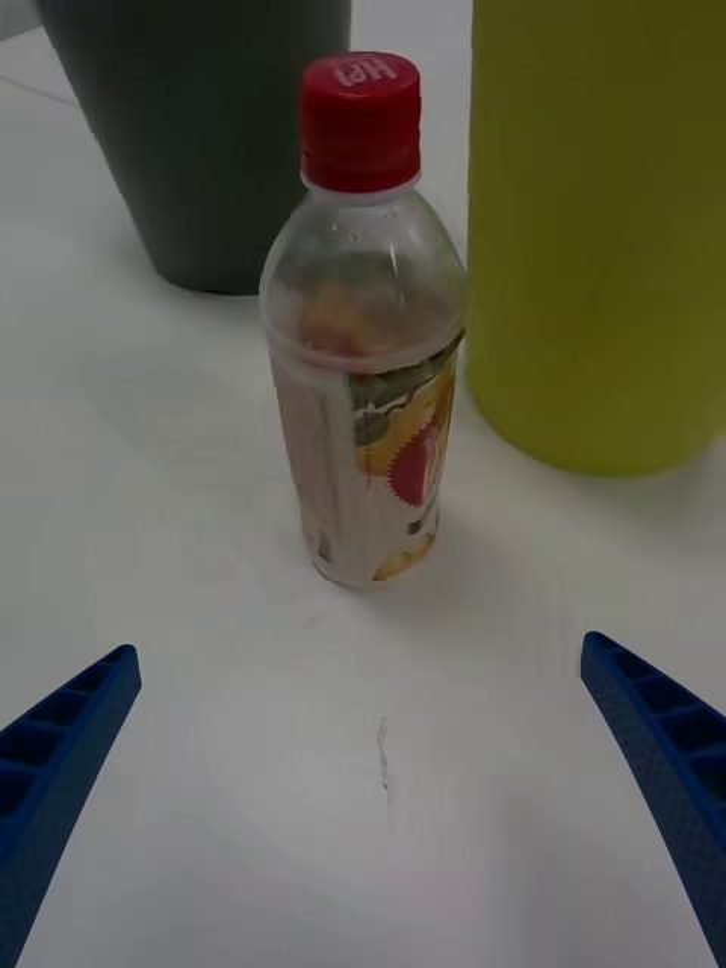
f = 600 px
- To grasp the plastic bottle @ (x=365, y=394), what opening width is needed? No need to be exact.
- 6 cm
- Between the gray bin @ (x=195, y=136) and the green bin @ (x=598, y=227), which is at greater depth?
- the gray bin
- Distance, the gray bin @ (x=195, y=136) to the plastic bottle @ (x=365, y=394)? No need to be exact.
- 25 cm
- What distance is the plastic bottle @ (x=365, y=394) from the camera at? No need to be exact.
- 18 cm
